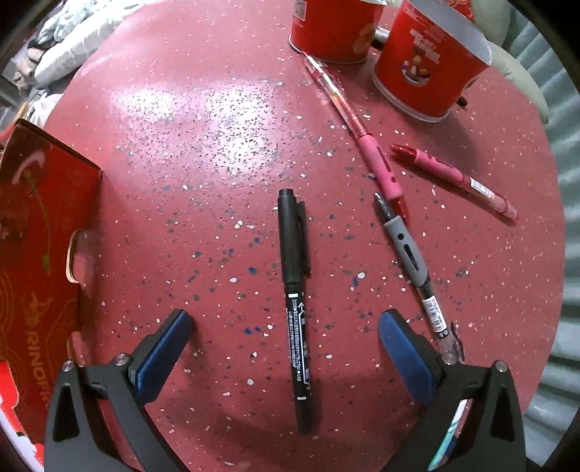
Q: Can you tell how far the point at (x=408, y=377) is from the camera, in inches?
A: 2.7 inches
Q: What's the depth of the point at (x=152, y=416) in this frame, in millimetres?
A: 102 millimetres
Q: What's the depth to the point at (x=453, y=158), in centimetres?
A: 11.8 centimetres
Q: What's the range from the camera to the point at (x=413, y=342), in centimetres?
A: 7.4 centimetres
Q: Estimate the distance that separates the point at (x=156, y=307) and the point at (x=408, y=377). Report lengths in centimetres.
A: 13.1 centimetres
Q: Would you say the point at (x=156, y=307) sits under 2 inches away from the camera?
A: No
